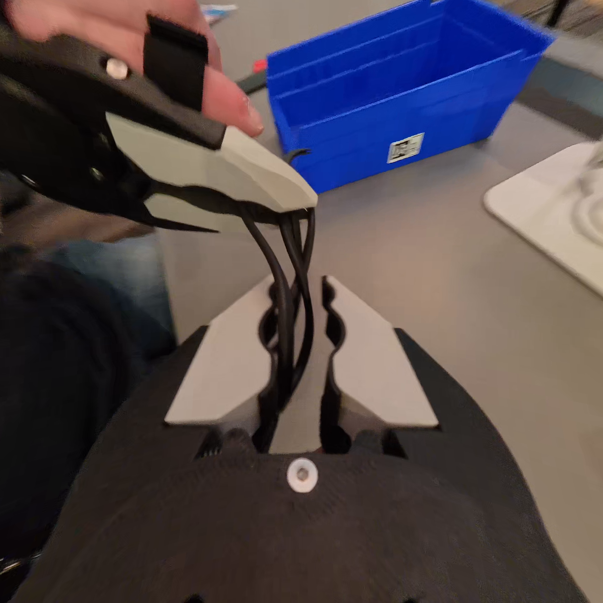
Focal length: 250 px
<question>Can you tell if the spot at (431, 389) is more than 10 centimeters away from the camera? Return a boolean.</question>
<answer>false</answer>
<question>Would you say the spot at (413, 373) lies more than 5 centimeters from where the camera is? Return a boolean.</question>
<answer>true</answer>
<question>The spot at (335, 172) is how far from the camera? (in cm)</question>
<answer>34.1</answer>
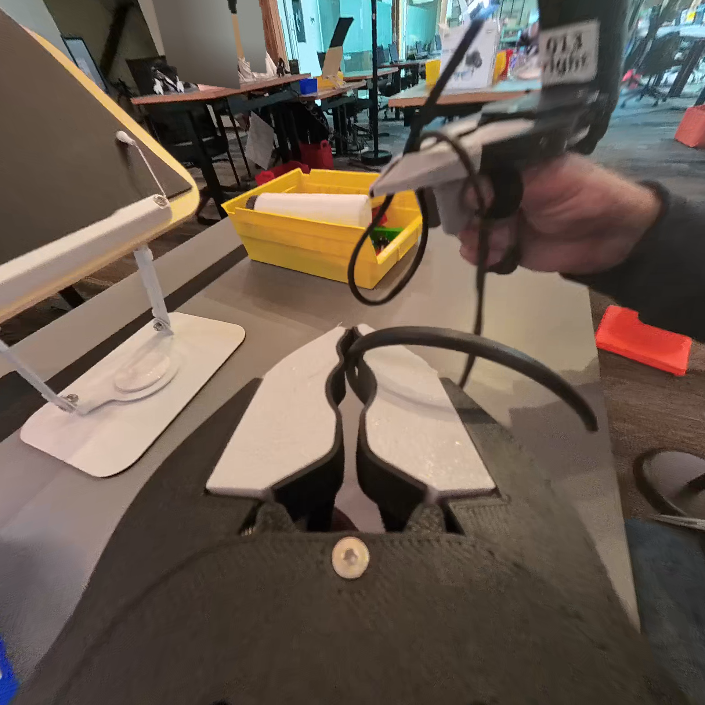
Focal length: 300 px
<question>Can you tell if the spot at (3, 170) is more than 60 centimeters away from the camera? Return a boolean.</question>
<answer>false</answer>
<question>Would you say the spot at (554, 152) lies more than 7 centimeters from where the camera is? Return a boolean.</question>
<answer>true</answer>
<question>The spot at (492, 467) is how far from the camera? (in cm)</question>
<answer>6.7</answer>
